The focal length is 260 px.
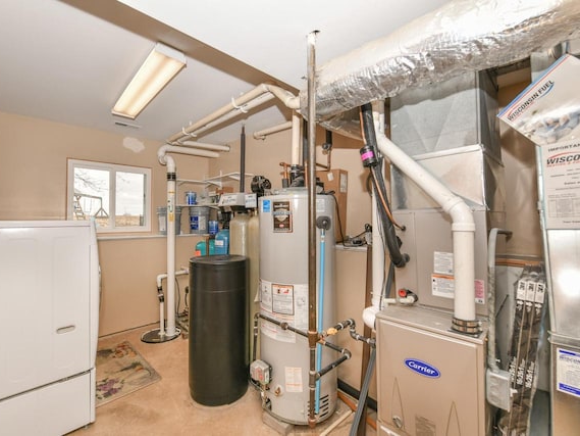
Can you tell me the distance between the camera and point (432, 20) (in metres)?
1.12

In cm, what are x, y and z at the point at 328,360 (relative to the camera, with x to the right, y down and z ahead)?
(27, 102, 188)

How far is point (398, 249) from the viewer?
4.75ft

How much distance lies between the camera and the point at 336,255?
2262 millimetres

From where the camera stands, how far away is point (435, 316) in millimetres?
1356

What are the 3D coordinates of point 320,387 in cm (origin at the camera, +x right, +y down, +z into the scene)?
(21, 120, 186)

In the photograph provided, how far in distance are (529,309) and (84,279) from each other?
2681 millimetres

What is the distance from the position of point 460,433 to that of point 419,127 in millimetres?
1468

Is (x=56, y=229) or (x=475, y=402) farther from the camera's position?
(x=56, y=229)

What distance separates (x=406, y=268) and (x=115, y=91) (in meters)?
2.73

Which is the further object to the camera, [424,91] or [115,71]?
[115,71]

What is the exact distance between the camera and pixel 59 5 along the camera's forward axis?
4.33 feet

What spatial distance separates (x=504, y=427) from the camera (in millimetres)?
1242

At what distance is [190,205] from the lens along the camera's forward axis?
11.9 ft

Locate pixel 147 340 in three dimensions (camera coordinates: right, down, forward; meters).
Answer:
(-1.77, 1.51, 3.15)

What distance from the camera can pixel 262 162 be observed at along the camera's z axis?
11.0 ft

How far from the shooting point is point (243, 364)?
220 cm

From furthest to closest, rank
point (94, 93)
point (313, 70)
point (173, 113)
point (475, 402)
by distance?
point (173, 113) → point (94, 93) → point (313, 70) → point (475, 402)

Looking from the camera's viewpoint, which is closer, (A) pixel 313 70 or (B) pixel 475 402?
(B) pixel 475 402

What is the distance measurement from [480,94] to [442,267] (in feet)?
2.95

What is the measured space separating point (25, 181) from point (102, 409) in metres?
2.52

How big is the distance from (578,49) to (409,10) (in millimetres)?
684

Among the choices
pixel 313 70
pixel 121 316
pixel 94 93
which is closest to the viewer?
pixel 313 70
